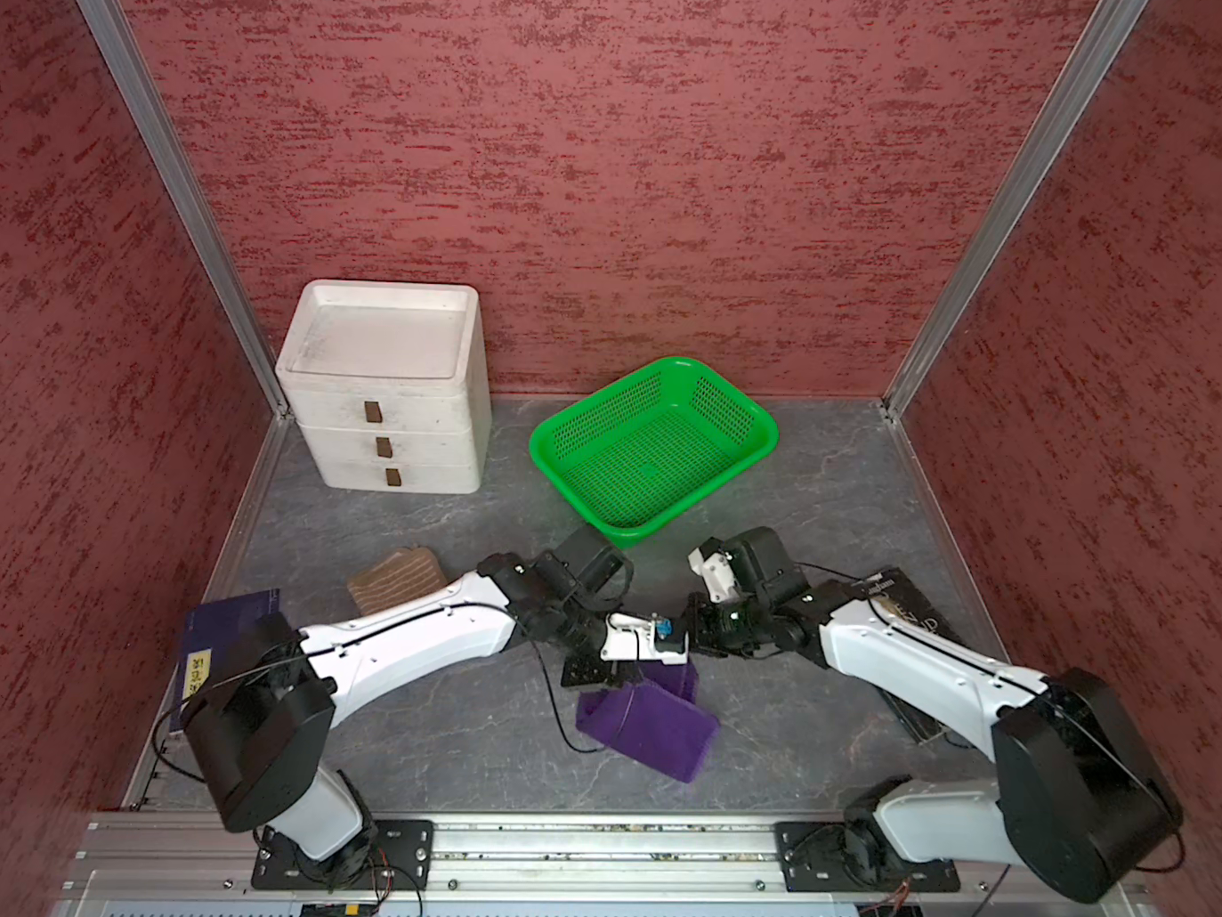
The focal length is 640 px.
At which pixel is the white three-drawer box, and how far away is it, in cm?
(388, 385), 90.3 cm
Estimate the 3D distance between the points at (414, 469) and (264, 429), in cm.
38.5
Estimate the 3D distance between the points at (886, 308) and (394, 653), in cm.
101.7
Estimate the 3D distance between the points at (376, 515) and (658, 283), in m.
0.603
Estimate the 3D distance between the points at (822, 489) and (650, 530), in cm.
36.7
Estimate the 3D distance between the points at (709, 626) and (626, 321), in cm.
56.7
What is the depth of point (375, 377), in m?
0.914
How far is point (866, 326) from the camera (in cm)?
114.1
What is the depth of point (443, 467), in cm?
104.7
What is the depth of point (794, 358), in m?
1.194
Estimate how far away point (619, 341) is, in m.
1.165
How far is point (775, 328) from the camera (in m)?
1.144
